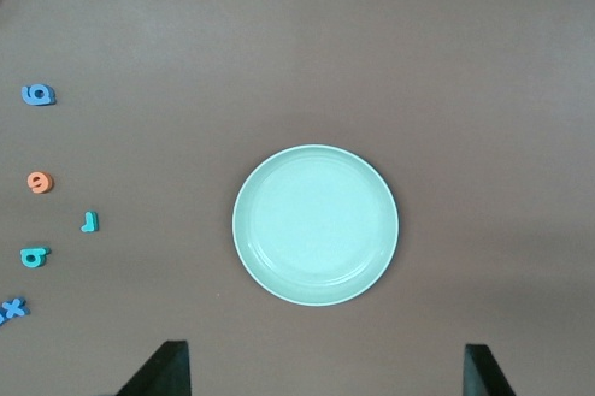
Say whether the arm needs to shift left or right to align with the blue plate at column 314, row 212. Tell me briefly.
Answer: To center on the blue plate at column 314, row 212, the arm must translate left.
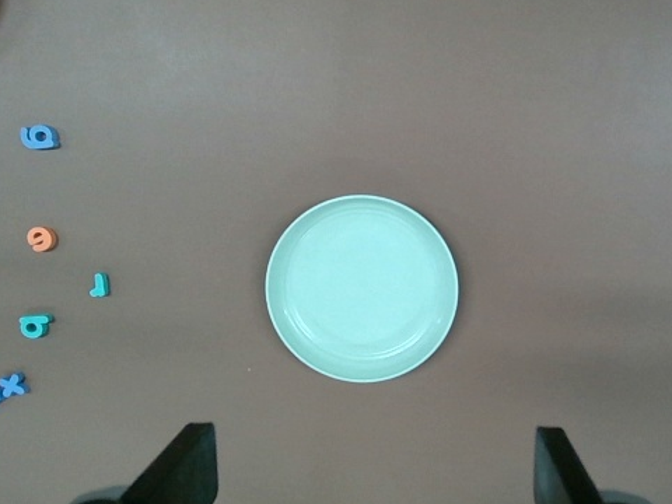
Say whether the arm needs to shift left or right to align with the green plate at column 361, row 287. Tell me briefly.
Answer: To center on the green plate at column 361, row 287, the arm must translate left.
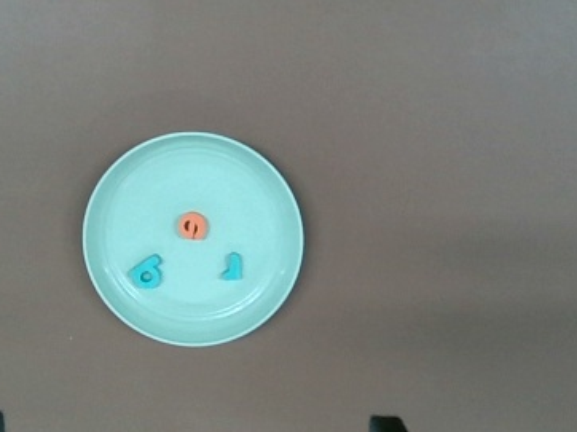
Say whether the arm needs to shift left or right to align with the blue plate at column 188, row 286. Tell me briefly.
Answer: To center on the blue plate at column 188, row 286, the arm must translate left.
